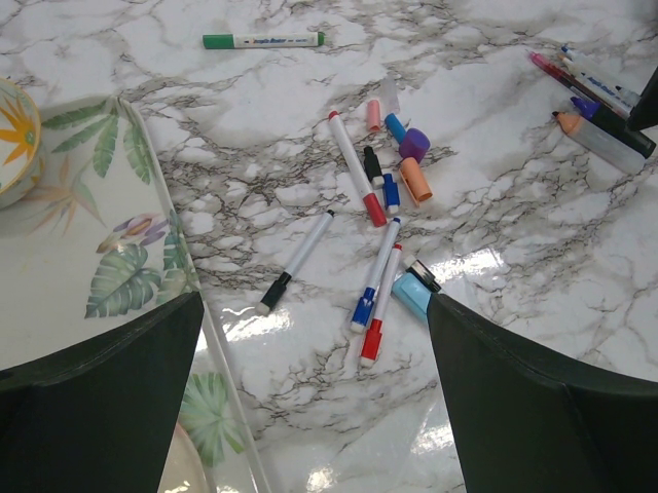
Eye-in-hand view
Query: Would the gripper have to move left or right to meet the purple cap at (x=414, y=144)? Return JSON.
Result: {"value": "right"}
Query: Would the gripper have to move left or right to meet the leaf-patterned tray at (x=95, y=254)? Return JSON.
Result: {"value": "left"}
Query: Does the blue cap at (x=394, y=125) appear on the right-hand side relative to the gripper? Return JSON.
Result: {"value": true}
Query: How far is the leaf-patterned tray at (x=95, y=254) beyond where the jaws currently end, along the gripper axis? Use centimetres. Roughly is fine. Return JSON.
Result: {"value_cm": 14}
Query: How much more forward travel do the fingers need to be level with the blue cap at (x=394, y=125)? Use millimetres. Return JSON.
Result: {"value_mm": 267}
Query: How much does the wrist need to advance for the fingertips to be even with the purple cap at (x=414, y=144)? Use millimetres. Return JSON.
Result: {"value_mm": 231}
